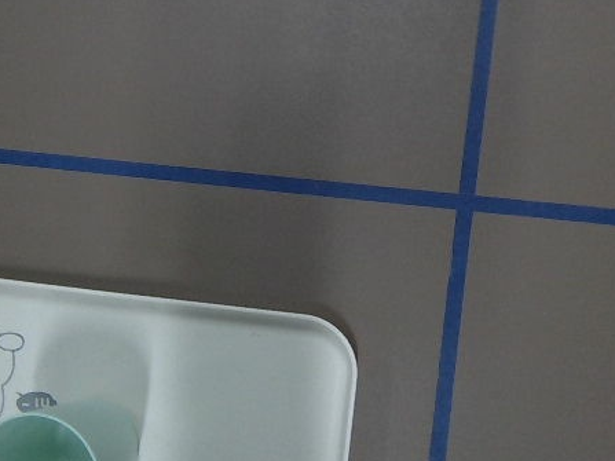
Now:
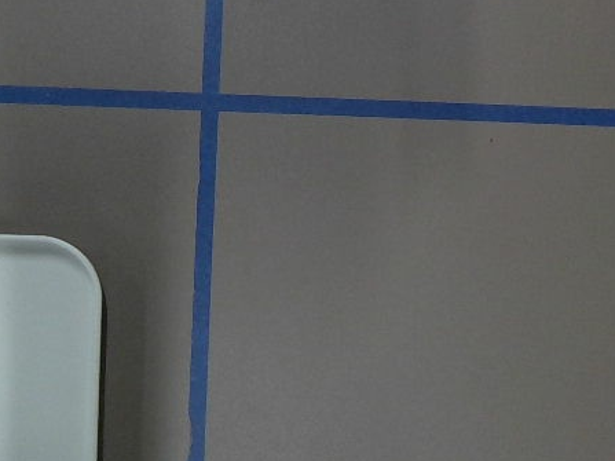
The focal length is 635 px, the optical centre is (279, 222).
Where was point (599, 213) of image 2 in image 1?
out of view
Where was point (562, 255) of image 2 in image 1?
out of view
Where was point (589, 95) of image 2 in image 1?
out of view
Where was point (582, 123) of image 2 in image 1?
out of view
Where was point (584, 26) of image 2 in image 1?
out of view
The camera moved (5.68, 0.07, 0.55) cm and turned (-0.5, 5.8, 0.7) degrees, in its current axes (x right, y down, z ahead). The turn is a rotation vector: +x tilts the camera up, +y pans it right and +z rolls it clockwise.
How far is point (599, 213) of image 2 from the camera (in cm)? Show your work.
In image 1: out of view, so can't triangulate
Depth by eye ~ 37.6 cm
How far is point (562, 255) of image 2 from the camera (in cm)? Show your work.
In image 1: out of view, so can't triangulate
Depth by eye ~ 37.5 cm
